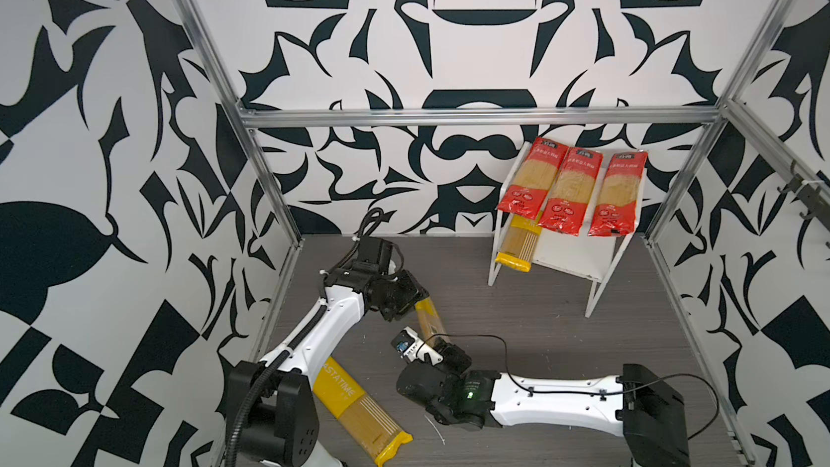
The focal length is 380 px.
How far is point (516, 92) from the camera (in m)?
0.933
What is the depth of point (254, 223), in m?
1.059
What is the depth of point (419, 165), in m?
1.092
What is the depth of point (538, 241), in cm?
99.9
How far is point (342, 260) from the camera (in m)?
0.690
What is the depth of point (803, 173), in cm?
72.1
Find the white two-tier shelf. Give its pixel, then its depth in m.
(521, 243), 0.971 m
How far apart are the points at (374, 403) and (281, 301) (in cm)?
46.4
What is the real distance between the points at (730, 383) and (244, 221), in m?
1.322
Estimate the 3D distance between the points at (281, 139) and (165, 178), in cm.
35.6
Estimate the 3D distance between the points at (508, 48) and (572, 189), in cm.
35.2
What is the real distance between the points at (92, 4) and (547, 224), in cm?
84.6
